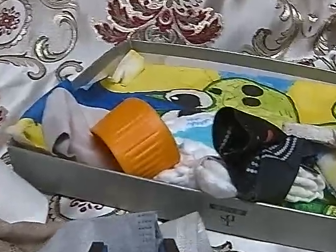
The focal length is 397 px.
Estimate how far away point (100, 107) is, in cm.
39.1
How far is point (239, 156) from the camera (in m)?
0.223
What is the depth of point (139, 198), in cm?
26.0
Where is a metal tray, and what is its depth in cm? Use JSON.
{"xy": [313, 232], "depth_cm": 22.3}
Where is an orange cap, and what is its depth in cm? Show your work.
Position in the image: (135, 144)
Opposite edges: (113, 109), (161, 171)
Span in the image = sqrt((161 - 113)^2 + (171 - 109)^2) = 78 px
True span: about 5.4 cm
Distance from the camera = focal length * true span / span in the image = 397 * 5.4 / 78 = 27.5 cm
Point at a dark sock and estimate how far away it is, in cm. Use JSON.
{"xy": [260, 154], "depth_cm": 23.5}
